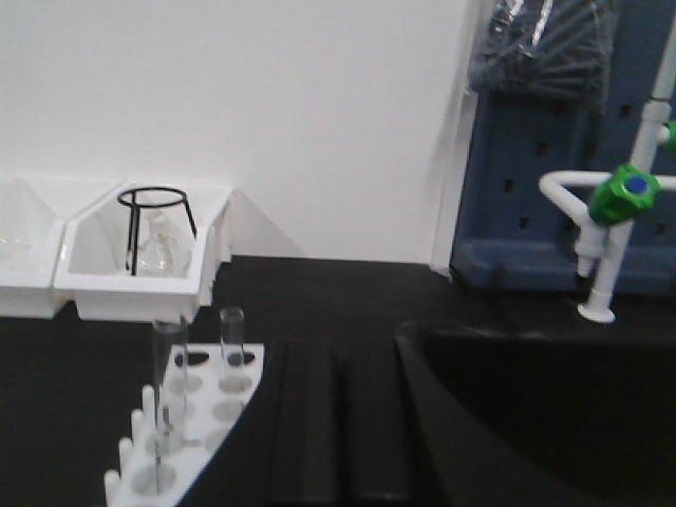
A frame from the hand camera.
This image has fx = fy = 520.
[request] Does the spot at pixel x=392, y=349 appear closer to the camera than the rack at x=195, y=424 in this picture? True or false?
[reply] true
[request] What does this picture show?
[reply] It shows a dark work surface with a white rack holding clear tubes, white bins against a pale wall, and a white pipe fixture with a green knob in front of a blue panel.
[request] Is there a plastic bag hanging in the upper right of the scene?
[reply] Yes, a dark plastic bag hangs there.
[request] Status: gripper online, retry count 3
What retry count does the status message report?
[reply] The reported retry count is 3.
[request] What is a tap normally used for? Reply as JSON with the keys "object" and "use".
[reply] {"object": "tap", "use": "controlling the flow of a liquid or gas"}
